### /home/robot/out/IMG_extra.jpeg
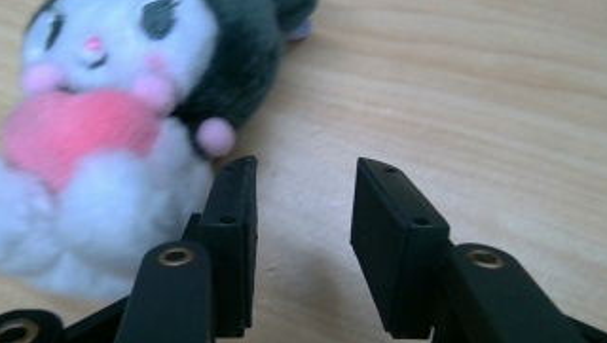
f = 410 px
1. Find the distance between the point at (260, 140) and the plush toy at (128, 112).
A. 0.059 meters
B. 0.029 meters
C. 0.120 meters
A. 0.059 meters
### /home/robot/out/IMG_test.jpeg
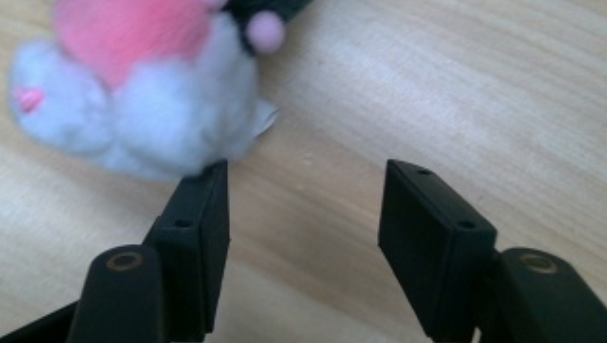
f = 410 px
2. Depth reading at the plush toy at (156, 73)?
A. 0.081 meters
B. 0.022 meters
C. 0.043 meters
A. 0.081 meters
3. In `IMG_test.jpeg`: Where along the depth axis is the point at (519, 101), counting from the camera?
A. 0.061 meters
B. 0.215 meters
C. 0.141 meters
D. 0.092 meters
C. 0.141 meters
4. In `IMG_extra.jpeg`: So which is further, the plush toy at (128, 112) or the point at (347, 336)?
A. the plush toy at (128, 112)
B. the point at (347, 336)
B. the point at (347, 336)
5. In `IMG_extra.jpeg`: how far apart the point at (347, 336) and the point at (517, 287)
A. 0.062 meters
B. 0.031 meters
A. 0.062 meters
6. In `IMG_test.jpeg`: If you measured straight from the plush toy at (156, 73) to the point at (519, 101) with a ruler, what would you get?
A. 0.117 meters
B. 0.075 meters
A. 0.117 meters
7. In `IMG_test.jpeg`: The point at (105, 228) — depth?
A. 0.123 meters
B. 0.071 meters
A. 0.123 meters
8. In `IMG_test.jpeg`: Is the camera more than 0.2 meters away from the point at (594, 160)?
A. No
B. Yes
A. No
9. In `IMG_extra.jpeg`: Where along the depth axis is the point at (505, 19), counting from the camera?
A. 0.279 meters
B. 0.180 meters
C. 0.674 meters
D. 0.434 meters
B. 0.180 meters
